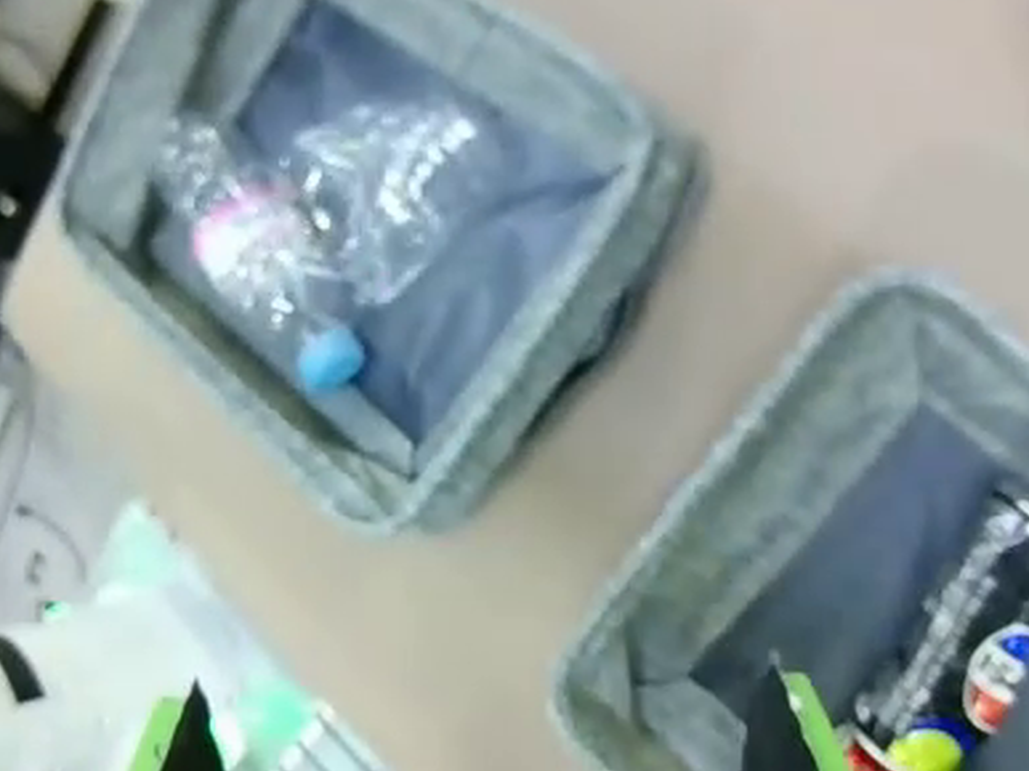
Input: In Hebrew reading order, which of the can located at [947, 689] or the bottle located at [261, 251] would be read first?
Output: The can
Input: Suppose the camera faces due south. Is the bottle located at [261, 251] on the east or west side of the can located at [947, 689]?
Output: East
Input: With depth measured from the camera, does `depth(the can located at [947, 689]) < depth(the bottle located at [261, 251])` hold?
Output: Yes
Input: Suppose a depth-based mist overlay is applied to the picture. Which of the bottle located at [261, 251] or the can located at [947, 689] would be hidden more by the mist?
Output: The bottle
